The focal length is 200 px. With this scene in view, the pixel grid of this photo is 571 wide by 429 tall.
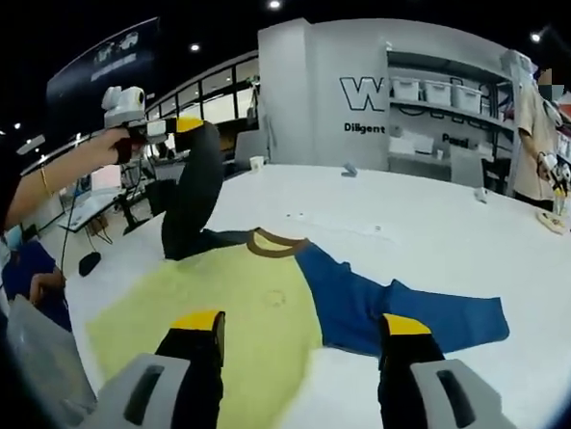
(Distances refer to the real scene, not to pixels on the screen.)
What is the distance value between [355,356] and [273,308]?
13.3 centimetres

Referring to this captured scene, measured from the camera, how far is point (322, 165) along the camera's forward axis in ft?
9.020

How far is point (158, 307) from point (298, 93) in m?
2.602

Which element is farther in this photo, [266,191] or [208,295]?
[266,191]

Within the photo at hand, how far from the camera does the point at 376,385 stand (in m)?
0.147

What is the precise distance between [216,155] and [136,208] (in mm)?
4104

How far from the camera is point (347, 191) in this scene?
682 millimetres

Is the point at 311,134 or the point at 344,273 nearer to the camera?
the point at 344,273

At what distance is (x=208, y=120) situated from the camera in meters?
3.857

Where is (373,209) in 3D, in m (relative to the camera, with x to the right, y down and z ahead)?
(0.247, -0.015, 0.539)

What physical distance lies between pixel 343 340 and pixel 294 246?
21.9cm

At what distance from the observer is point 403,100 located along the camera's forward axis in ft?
4.780

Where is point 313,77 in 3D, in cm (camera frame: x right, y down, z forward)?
(33.9, -179.7, 221.9)

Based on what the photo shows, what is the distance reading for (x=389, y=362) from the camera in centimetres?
5.5

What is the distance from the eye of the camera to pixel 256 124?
2475 millimetres

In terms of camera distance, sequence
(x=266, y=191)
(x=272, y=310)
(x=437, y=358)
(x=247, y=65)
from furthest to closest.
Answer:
(x=247, y=65) > (x=266, y=191) > (x=272, y=310) > (x=437, y=358)

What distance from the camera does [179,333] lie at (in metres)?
0.074

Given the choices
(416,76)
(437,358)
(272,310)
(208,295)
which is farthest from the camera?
(416,76)

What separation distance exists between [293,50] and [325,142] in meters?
1.363

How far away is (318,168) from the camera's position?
101.3 cm

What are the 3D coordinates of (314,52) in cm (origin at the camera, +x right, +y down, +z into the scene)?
(35.3, -219.9, 209.9)

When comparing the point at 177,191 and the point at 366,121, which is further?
the point at 366,121

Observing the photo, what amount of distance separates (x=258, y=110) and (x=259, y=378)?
270.9 cm
